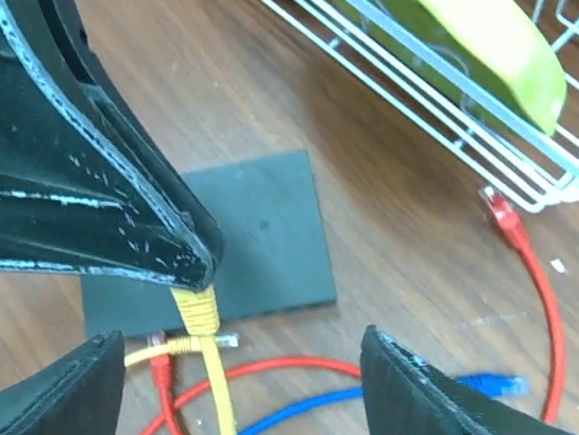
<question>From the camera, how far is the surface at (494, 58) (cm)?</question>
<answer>23.0cm</answer>
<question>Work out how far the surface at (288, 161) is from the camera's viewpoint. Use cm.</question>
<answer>37.1cm</answer>
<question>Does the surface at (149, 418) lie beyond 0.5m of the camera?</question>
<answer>no</answer>
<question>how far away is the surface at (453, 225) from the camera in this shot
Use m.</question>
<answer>0.379m</answer>
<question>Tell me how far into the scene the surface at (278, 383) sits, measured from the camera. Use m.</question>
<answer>0.353m</answer>
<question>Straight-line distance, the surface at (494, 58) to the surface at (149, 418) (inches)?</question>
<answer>11.0in</answer>
